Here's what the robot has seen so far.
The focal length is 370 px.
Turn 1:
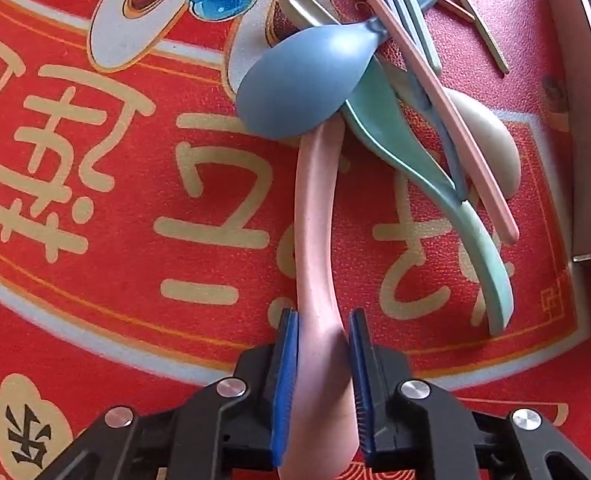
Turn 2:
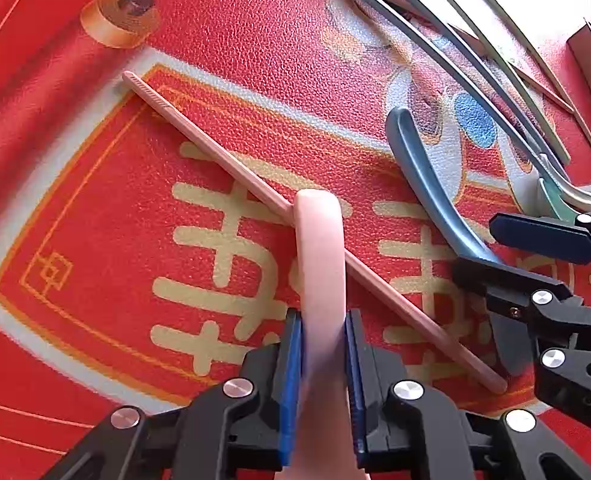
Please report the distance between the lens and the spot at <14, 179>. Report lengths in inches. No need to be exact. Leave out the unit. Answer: 4
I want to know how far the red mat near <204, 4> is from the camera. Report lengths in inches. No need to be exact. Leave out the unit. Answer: 6
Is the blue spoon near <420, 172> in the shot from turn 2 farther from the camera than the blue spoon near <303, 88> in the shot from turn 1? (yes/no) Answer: Yes.
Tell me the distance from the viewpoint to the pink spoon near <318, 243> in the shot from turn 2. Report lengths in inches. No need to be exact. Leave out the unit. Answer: 5
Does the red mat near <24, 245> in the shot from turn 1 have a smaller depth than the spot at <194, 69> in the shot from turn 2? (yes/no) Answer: Yes.
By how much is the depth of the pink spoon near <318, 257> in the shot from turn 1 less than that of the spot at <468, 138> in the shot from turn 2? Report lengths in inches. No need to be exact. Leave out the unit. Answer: 2
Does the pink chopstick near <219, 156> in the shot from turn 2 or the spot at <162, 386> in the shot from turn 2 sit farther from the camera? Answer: pink chopstick near <219, 156> in the shot from turn 2
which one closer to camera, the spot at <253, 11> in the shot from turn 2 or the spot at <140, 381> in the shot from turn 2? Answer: spot at <140, 381> in the shot from turn 2
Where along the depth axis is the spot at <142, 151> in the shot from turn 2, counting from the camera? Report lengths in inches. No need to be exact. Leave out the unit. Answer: 5
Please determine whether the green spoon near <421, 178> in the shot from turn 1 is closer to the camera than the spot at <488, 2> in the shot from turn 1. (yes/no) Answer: Yes.
